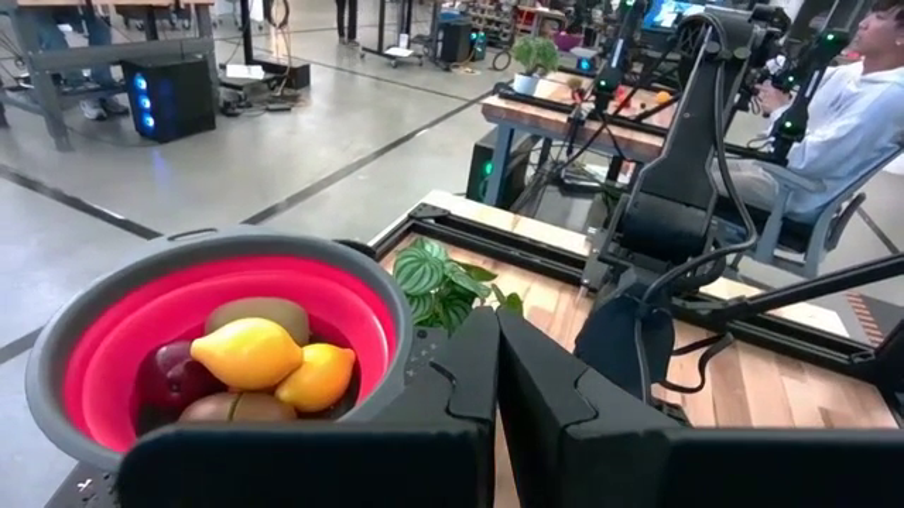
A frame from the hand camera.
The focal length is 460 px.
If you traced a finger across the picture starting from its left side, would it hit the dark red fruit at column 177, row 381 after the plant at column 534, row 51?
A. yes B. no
B.
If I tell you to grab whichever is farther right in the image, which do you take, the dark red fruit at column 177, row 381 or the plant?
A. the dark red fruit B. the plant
B.
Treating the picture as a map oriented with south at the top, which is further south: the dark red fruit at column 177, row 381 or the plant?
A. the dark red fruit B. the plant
B.
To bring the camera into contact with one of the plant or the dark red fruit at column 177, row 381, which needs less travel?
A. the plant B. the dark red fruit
B.
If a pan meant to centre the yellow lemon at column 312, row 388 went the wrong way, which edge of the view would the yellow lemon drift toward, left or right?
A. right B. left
B.
